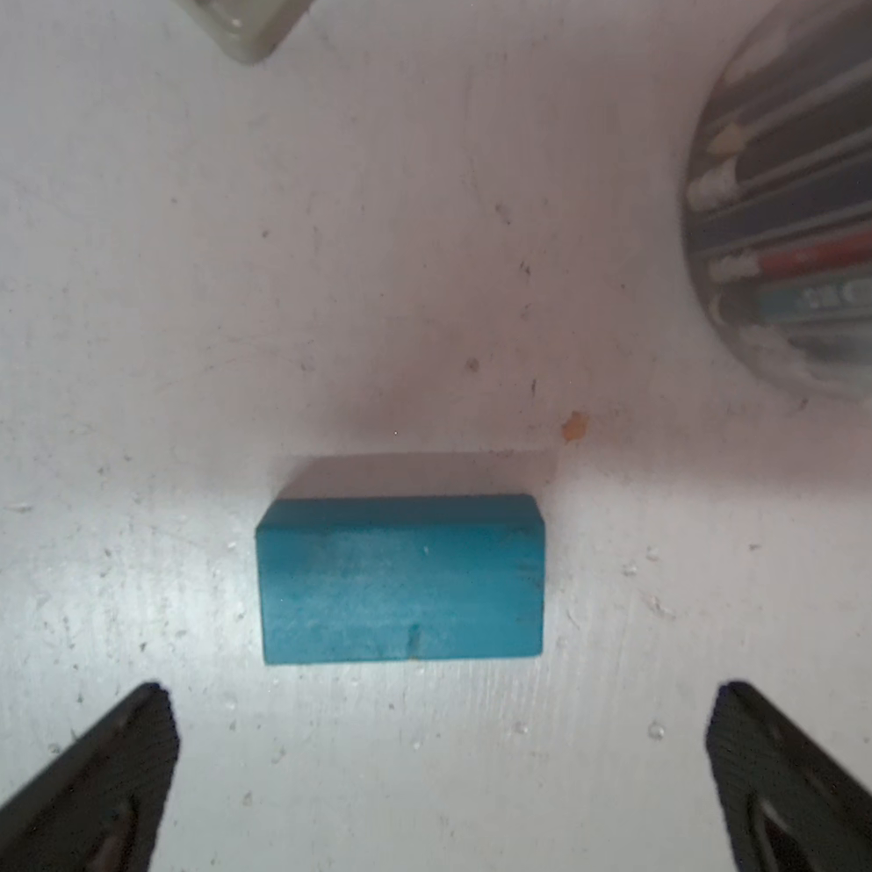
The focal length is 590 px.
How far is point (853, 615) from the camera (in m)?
0.14
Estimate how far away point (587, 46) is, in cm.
11.8
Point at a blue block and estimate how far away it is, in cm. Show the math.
Pixel: (401, 579)
Edges: (258, 583), (545, 575)
Apparent size = sqrt((545 - 258)^2 + (583 - 575)^2) = 287 px
Actual size: about 5.9 cm
Depth = focal length * actual size / apparent size = 590 * 5.9 / 287 = 12.1 cm
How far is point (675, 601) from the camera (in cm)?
14.2
